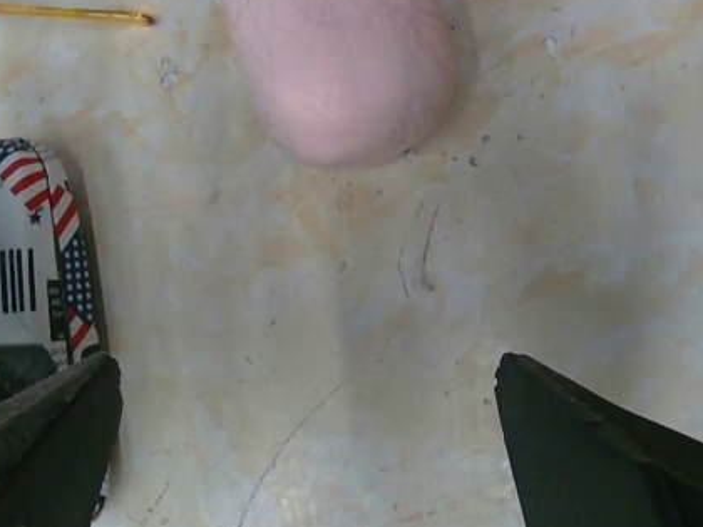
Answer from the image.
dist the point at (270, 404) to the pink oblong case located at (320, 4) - 134 mm.
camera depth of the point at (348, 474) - 221 mm.
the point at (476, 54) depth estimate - 202 mm.
